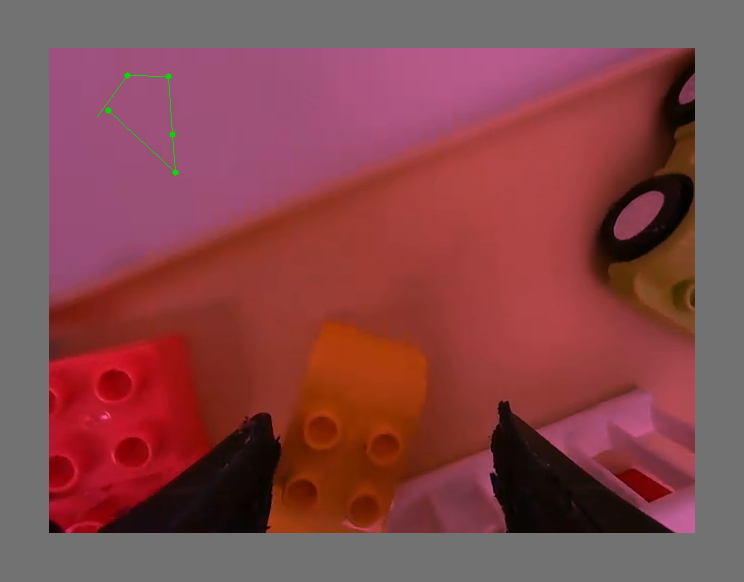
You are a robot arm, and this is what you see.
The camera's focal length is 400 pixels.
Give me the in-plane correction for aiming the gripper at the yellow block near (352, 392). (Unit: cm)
left 0.8 cm, up 0.7 cm

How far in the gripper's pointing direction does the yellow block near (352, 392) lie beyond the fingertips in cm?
0.8 cm

